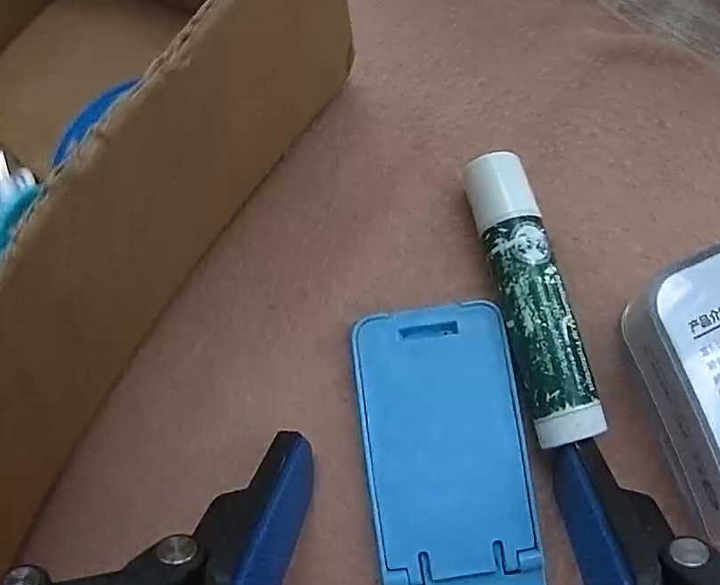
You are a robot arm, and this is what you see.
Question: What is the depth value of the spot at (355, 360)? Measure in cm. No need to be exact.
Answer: 13 centimetres.

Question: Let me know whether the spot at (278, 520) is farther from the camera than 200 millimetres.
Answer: No.

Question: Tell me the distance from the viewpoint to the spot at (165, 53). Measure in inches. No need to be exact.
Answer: 3 inches.

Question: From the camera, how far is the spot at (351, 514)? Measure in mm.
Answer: 121 millimetres.

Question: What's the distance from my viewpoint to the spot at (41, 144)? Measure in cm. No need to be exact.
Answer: 17 centimetres.

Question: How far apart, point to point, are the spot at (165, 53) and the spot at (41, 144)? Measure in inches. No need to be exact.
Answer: 4 inches.

